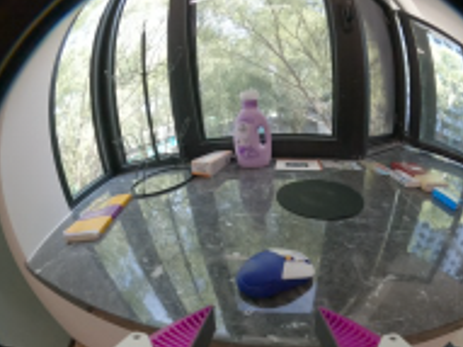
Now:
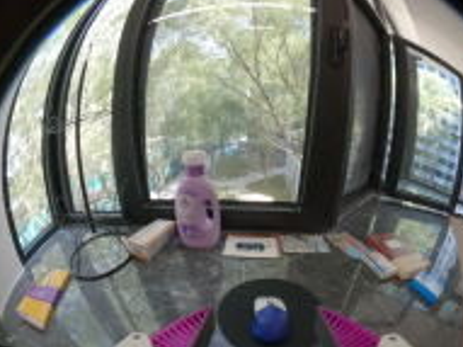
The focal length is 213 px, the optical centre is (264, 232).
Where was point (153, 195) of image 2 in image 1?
[209, 136]
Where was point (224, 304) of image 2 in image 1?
[280, 192]
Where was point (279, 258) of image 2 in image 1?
[322, 171]
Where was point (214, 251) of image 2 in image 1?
[267, 168]
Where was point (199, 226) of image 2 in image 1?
[255, 148]
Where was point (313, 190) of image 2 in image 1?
[344, 122]
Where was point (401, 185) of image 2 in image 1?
[422, 137]
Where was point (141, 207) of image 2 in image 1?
[199, 144]
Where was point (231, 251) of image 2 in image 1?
[281, 167]
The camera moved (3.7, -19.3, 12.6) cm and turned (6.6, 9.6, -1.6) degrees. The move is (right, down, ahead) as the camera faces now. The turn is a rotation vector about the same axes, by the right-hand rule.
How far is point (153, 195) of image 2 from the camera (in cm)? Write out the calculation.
In image 1: (209, 136)
Lens distortion: too large to triangulate
Depth by eye ≈ 68.8 cm
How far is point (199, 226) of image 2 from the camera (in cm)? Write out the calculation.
In image 1: (255, 148)
Lens distortion: too large to triangulate
Depth by eye ≈ 56.8 cm
